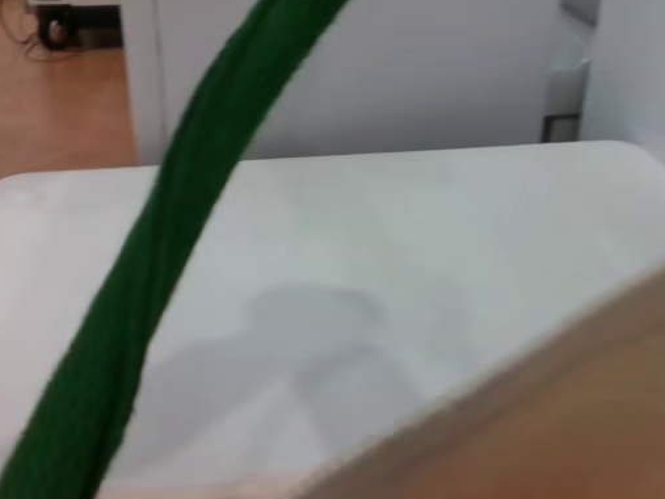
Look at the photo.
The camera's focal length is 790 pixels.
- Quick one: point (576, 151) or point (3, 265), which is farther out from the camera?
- Point (576, 151)
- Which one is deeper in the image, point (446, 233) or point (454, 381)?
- Point (446, 233)
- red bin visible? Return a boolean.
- False
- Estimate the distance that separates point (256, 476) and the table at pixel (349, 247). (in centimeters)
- 22.0 cm
